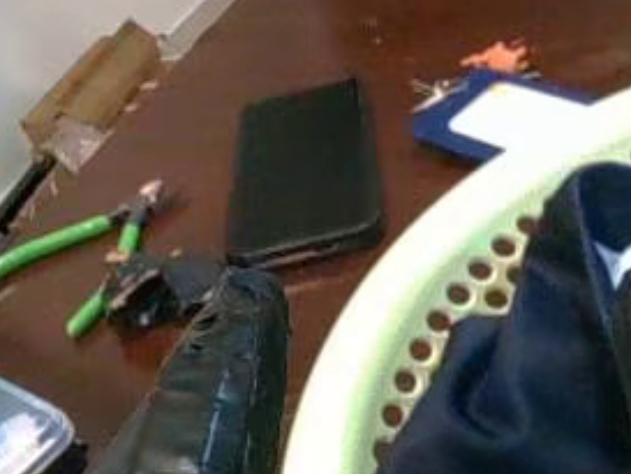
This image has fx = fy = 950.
Which sits in front relative to the camera, point <338, 237> or point <583, 415>?
point <583, 415>
I want the one farther from the camera, point <47, 394> or point <516, 181>.
point <47, 394>
Is point <493, 359> farther from the camera than point <19, 167>? (yes/no)
no
